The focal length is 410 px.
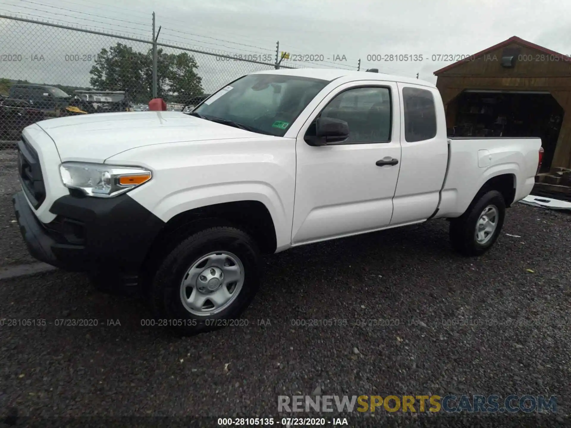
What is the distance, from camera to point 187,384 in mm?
2416

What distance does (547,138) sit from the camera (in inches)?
466

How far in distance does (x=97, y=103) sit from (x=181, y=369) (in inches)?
265

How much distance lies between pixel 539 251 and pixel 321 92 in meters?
3.68

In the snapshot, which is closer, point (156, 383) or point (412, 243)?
point (156, 383)

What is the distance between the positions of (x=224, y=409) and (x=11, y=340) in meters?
1.50

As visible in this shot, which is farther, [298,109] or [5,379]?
[298,109]

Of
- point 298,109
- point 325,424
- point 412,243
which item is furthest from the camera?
point 412,243

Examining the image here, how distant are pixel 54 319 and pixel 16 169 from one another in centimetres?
469

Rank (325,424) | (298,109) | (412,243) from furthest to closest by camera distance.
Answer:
(412,243) → (298,109) → (325,424)

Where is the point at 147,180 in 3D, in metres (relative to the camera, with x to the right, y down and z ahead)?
(-0.78, -0.19, 2.33)

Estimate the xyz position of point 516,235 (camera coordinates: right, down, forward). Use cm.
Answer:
(316, 29, 560)

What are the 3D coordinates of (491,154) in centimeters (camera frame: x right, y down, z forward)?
(218, -63, 434)

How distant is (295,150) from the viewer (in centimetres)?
295

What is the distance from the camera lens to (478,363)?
2.82 m

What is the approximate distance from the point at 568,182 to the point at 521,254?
3940 mm

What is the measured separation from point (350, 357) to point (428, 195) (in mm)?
1874

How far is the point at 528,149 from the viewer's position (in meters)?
4.73

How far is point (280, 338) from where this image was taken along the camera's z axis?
292 centimetres

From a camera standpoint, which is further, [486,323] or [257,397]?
[486,323]

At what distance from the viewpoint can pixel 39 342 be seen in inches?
104

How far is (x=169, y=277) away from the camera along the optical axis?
2531mm

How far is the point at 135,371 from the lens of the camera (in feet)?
8.12
